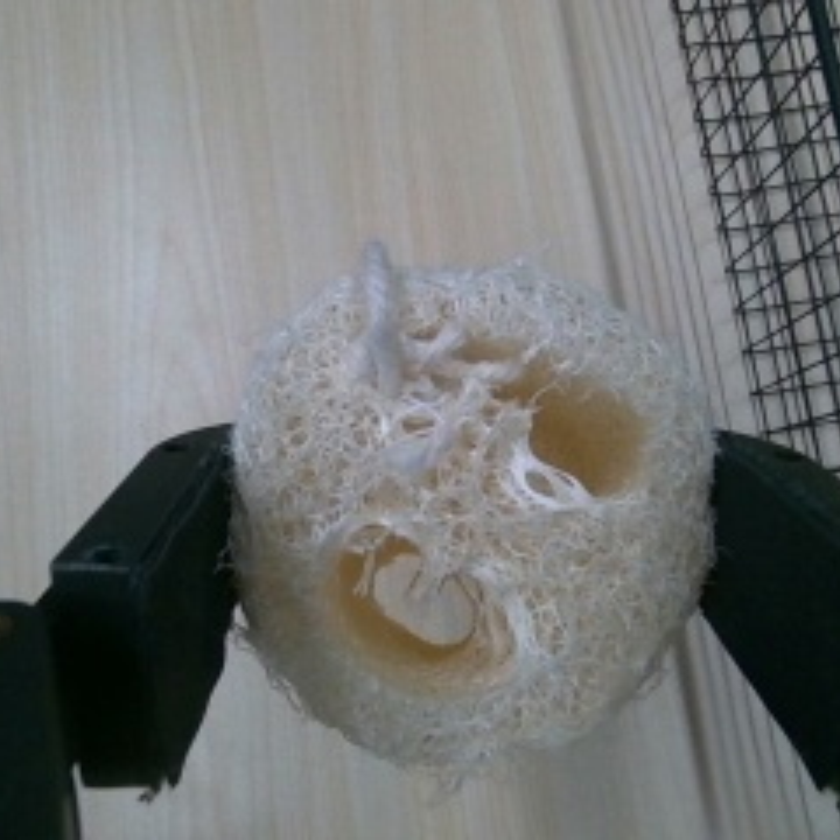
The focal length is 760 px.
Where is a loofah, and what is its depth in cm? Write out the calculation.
Location: (474, 449)
Opposite edges: (439, 767), (499, 266)
Size in the image = √((499 − 439)² + (767 − 266)²) = 505 px
True size ≈ 5.1 cm
Distance = focal length × true size ÷ size in the image = 760 × 5.1 ÷ 505 = 7.7 cm
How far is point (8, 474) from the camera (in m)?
0.239
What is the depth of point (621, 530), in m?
0.075
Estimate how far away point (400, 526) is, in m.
0.074
